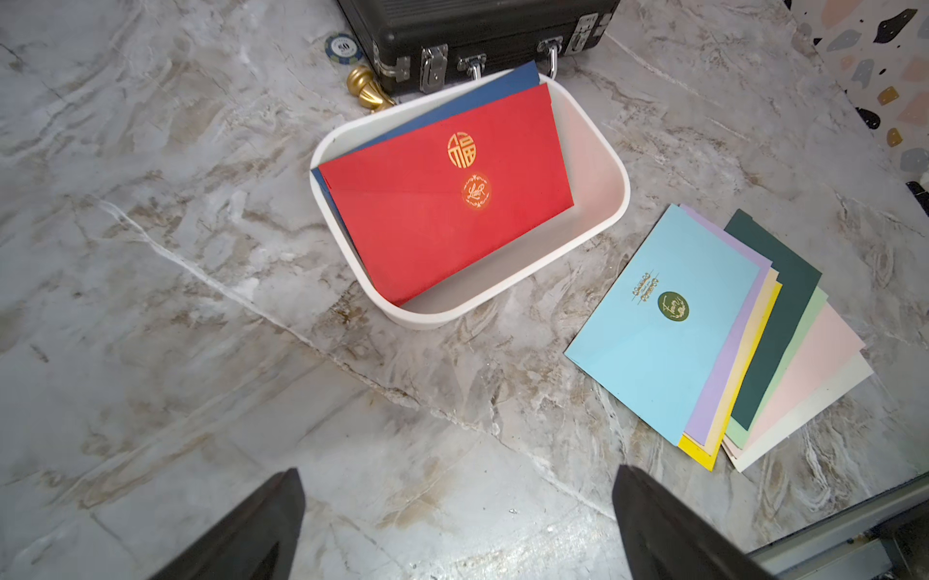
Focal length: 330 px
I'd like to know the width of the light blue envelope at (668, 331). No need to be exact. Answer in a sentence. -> In reality, the light blue envelope at (668, 331) is 12 cm wide.
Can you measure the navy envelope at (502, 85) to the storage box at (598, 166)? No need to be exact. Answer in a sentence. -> The Euclidean distance from the navy envelope at (502, 85) to the storage box measures 11 cm.
